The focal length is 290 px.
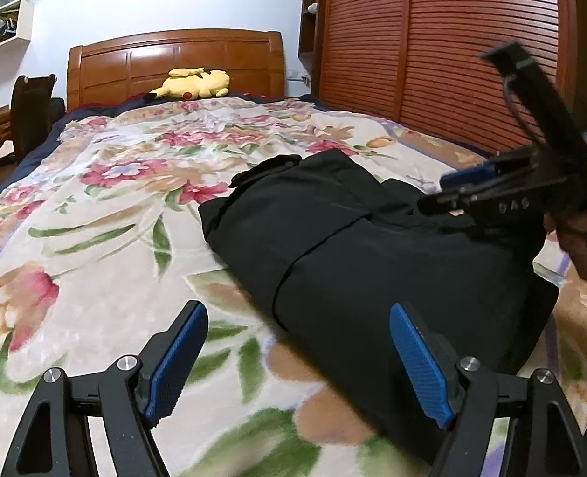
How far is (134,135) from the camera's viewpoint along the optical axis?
34.73 inches

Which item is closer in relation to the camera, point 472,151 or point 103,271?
point 103,271

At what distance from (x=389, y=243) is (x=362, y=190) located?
0.070 m

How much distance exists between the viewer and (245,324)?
23.7 centimetres

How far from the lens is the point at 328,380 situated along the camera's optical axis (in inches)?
7.57

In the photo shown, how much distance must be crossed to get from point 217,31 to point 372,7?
3.237ft

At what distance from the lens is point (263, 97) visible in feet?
5.259

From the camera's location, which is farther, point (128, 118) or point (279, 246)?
point (128, 118)

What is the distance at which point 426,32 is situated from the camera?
80.7cm

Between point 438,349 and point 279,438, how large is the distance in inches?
5.02

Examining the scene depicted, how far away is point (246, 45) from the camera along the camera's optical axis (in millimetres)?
1548

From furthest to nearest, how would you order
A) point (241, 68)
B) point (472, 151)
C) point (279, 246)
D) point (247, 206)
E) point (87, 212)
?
point (241, 68) → point (472, 151) → point (87, 212) → point (247, 206) → point (279, 246)

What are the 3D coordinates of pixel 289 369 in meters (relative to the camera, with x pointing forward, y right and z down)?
(0.200, -0.003, 0.098)

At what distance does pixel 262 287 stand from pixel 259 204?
79 mm

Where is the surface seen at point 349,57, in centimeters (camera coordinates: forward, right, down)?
(126.1, 29.0, -93.6)

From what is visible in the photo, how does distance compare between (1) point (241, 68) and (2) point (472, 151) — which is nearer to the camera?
(2) point (472, 151)

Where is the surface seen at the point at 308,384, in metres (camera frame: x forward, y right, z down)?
(0.189, 0.010, 0.105)

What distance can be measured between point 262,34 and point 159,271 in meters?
1.883

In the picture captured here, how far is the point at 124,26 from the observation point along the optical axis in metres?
1.190

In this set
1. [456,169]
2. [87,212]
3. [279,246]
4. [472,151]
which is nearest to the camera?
[279,246]

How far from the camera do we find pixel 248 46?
5.104 feet

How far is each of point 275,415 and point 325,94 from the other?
5.511ft

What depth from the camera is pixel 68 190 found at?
1.477 ft
